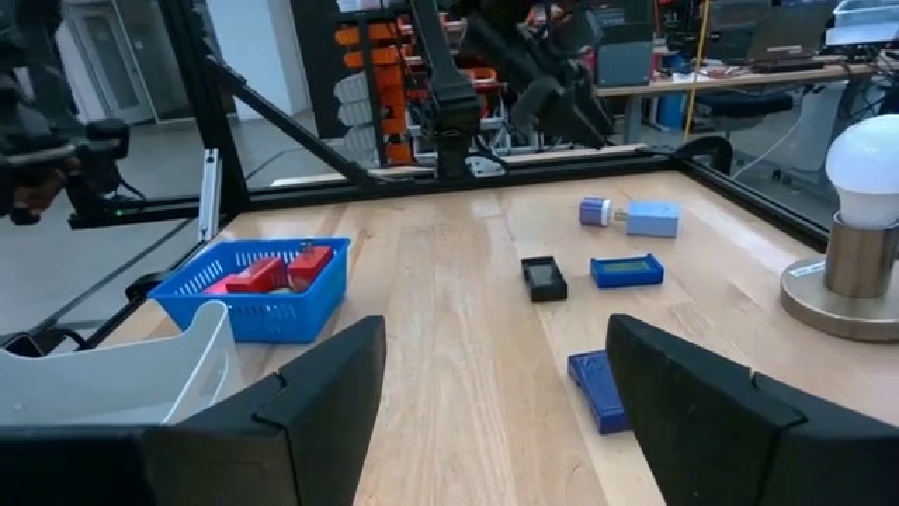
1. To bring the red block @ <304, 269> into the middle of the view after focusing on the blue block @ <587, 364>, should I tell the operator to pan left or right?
left
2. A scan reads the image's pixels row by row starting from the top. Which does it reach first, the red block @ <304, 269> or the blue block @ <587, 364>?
the red block
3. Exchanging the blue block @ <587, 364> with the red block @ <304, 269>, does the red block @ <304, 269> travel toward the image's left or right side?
right
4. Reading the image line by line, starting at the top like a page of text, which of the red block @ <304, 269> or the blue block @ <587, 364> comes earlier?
the red block
